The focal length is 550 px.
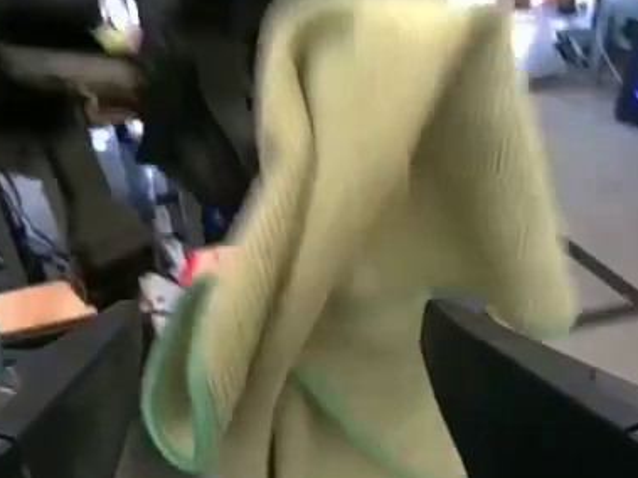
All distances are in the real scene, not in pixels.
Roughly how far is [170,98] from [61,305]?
1.840 ft

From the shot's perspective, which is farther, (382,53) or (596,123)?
(596,123)

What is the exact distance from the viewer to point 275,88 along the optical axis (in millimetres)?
122

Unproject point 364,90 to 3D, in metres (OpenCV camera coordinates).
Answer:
(0.009, -0.032, 0.119)

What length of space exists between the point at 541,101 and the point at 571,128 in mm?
457

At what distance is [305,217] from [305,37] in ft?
0.131

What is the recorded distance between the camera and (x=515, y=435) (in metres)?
0.083

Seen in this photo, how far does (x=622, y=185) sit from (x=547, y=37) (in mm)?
1889

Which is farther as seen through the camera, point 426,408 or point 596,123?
point 596,123

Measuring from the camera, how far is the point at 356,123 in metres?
0.120

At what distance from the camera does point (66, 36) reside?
18.8 centimetres

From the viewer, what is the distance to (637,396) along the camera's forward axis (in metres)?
0.075

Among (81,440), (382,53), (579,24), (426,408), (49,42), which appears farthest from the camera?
(579,24)

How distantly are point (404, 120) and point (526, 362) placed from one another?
2.30 inches

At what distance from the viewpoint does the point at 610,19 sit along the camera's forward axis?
3447 millimetres

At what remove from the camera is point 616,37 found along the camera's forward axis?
3451 mm

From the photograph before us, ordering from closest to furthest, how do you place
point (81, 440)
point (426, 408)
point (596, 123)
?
point (81, 440) < point (426, 408) < point (596, 123)

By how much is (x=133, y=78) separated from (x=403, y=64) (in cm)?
11.5

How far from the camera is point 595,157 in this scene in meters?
2.855

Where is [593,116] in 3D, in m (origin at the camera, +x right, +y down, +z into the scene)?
(1.522, -0.686, 3.298)

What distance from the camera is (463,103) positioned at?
125 mm

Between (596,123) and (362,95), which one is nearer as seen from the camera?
(362,95)

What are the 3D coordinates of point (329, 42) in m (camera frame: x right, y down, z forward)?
(0.002, -0.043, 0.121)
